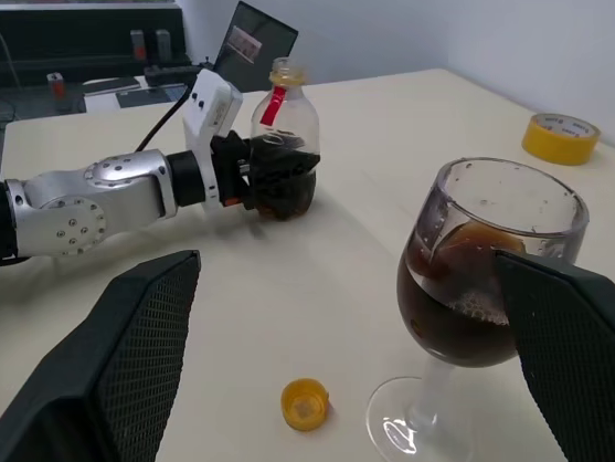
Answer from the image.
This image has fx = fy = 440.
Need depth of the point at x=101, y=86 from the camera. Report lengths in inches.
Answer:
Depth: 39.9 in.
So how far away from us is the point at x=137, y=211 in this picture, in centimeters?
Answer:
37.2 cm or so.
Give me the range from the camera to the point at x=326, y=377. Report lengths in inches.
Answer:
12.5 in, roughly.
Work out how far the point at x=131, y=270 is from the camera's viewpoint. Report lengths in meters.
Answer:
Roughly 0.083 m from the viewpoint.
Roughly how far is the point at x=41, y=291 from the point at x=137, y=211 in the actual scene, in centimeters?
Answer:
I get 10.4 cm.
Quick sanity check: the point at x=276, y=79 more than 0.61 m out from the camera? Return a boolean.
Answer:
false
